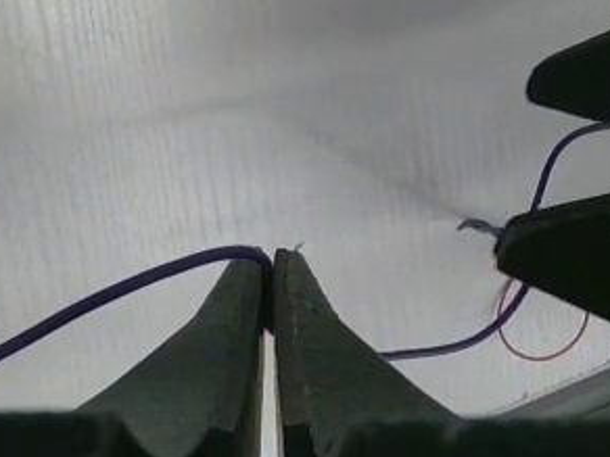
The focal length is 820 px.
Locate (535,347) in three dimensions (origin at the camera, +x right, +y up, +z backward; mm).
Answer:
(88, -47, -329)

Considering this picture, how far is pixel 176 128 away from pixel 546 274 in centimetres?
11.6

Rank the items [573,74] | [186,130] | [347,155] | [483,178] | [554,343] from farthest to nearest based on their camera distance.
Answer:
[554,343] → [483,178] → [347,155] → [186,130] → [573,74]

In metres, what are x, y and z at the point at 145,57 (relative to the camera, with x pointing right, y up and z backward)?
(-0.046, 0.048, -0.225)

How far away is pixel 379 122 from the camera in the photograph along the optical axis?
26.6cm

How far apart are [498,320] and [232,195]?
123 mm

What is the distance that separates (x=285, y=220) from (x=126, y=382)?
175 millimetres

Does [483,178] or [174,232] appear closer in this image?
[174,232]

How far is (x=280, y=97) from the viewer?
0.812ft

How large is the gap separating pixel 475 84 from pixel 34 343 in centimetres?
16.4

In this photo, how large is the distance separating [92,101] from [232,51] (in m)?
0.043

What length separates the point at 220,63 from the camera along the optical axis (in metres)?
0.236

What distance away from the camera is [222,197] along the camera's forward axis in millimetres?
248

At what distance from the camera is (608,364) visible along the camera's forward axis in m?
0.352

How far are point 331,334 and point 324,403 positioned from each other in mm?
22

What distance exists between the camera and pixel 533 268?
16.8 cm

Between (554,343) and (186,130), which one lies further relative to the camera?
(554,343)

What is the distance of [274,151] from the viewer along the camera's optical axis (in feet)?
0.825

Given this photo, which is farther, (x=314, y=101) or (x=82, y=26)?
(x=314, y=101)

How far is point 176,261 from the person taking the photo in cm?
24.7

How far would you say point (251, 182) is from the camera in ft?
0.824

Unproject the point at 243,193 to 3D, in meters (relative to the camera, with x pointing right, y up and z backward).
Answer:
(-0.021, 0.011, -0.251)

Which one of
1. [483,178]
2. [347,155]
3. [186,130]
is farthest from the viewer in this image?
[483,178]
